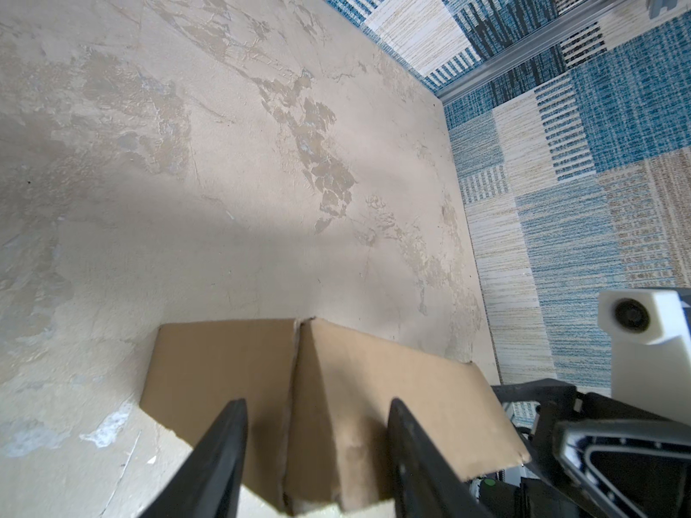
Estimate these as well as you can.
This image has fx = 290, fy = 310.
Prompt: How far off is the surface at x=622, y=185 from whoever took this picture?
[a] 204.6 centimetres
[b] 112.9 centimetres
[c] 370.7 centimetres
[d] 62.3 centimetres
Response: d

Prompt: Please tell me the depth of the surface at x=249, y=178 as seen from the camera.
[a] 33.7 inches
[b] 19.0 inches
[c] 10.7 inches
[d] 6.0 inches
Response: c

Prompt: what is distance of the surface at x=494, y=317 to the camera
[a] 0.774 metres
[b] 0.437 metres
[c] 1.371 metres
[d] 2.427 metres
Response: a

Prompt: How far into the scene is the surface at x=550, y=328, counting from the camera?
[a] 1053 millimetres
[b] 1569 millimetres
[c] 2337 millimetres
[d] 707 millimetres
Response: d

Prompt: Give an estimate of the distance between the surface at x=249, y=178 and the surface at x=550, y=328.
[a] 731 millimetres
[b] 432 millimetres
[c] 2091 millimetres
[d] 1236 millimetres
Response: a

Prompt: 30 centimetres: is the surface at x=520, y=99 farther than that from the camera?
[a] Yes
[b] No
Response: a

